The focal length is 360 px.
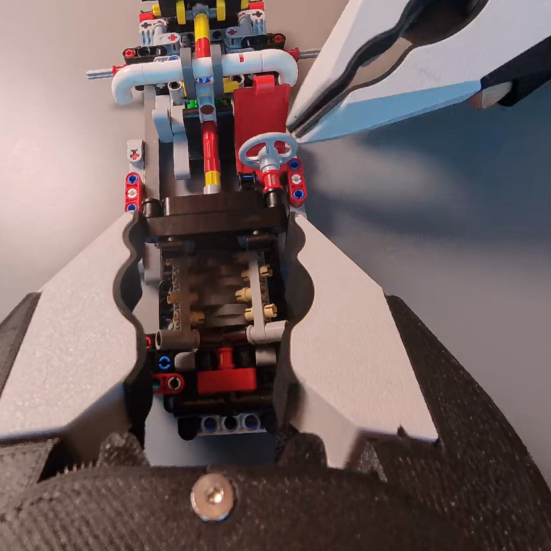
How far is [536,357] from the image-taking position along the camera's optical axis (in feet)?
0.608

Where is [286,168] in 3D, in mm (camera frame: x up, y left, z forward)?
(52, -4, 173)

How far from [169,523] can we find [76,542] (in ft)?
0.038

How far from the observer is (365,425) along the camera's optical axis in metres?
0.069

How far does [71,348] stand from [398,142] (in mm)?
197

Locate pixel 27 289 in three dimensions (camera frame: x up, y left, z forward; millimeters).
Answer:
(-7, 127, 166)

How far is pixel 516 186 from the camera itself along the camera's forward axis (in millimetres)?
208

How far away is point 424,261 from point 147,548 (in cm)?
17.5

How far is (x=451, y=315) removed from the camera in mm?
186

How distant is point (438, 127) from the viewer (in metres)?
0.214

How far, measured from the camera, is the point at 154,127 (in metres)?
0.185

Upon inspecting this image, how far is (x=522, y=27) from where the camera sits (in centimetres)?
12.9

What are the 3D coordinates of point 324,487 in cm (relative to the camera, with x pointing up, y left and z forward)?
(-3.0, -0.6, 5.5)

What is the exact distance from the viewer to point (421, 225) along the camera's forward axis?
7.76 inches

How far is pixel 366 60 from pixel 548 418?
168mm

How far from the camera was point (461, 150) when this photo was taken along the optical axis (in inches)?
8.31

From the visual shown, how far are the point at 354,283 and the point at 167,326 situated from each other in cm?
8.0
